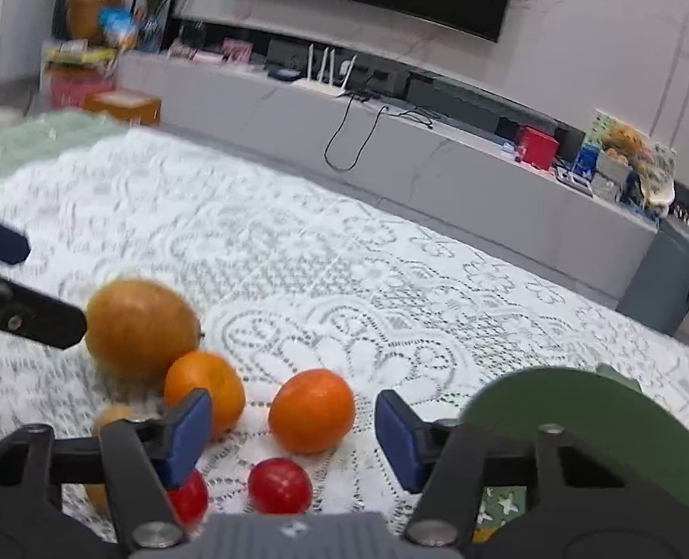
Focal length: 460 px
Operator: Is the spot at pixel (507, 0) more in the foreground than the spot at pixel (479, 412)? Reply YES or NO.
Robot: NO
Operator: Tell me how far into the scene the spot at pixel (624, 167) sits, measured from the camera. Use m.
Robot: approx. 1.52 metres
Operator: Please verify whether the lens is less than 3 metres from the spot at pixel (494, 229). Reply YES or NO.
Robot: YES
